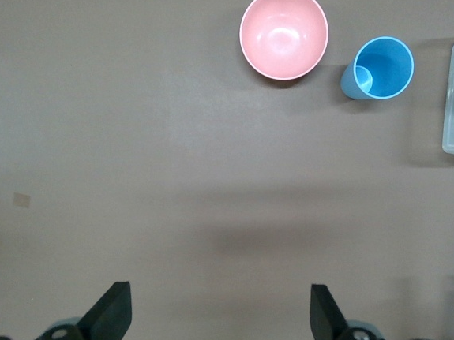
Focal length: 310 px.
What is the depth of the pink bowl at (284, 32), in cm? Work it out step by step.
Actual size ≈ 13.4 cm
Edge pixels: (240, 34), (328, 34)
Size in pixels = 328 − 240 = 88 px
Distance from the camera = focal length × actual size ÷ size in pixels = 310 × 13.4 ÷ 88 = 47.2 cm
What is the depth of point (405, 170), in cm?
54.2
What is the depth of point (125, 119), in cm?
53.7
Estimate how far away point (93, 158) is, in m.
0.546
